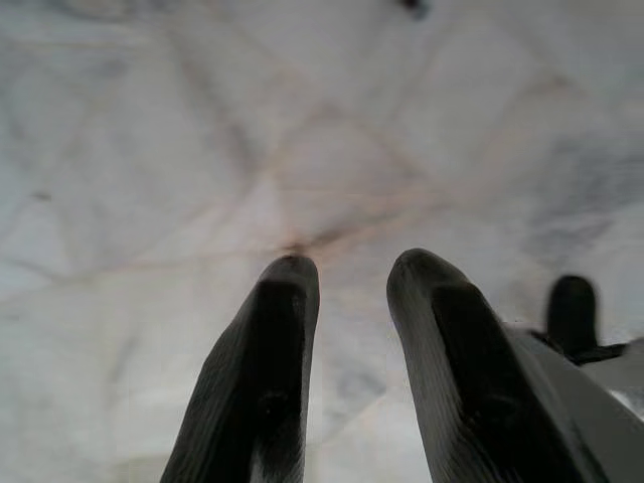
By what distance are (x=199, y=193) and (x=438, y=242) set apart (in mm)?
416

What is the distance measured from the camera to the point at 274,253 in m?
0.671

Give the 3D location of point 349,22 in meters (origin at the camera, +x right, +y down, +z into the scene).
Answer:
(0.045, -0.394, 0.740)

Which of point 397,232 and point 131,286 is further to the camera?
point 131,286

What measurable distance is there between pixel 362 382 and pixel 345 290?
0.482ft

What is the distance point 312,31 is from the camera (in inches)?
29.42

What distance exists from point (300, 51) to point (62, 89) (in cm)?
46.4

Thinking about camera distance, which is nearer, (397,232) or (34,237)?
(397,232)

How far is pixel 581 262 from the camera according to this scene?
61.7 centimetres

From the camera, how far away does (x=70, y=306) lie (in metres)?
0.763

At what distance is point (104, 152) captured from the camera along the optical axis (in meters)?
0.770

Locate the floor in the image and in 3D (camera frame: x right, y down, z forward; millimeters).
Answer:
(151, 151), at (-320, -165, 758)

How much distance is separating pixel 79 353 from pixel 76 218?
25.1 cm

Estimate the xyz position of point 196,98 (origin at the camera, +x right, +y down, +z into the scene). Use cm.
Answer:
(-23.6, -26.3, 75.5)

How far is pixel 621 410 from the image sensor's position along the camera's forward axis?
0.155m

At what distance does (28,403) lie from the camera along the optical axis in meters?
0.776

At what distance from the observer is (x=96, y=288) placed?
2.477ft
